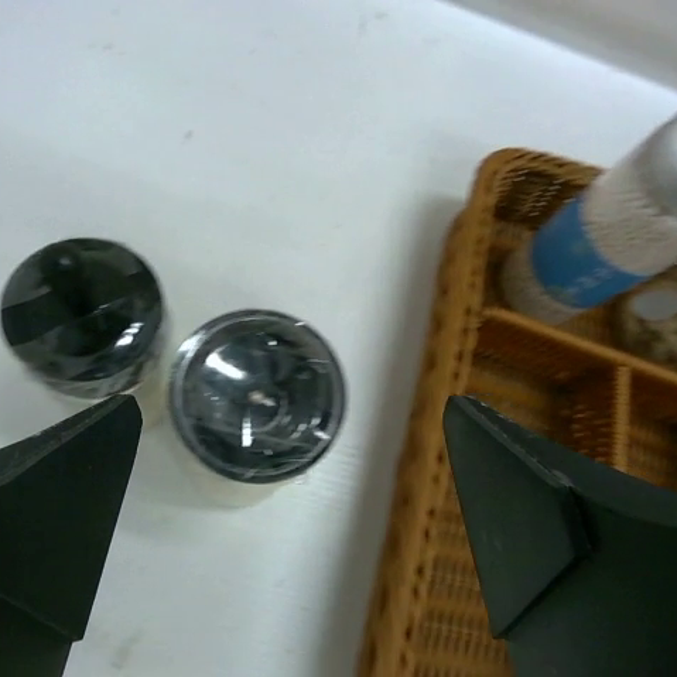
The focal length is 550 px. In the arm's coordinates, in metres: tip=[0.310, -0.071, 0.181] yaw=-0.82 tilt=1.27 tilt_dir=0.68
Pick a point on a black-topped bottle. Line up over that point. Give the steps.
Black-topped bottle: pixel (84, 317)
Spot straight below the gripper: (268, 442)
Error right in the image ≈ -0.070 m
Error up in the image ≈ 0.049 m
Image right, in the arm's axes = (cos(yaw), sin(yaw)) = (cos(-0.82), sin(-0.82)) = (0.682, -0.731)
Image up, in the arm's axes = (-sin(yaw), cos(yaw)) = (0.731, 0.682)
Move = error right × image right + error up × image up = -0.070 × (0.682, -0.731) + 0.049 × (0.731, 0.682) = (-0.012, 0.085) m
New position = tip + move = (0.310, -0.071) + (-0.012, 0.085) = (0.298, 0.014) m
Length of the move = √((-0.012)² + 0.085²) = 0.086 m
Lined up before moving (within 0.02 m)? 0.086 ≥ 0.02, so no
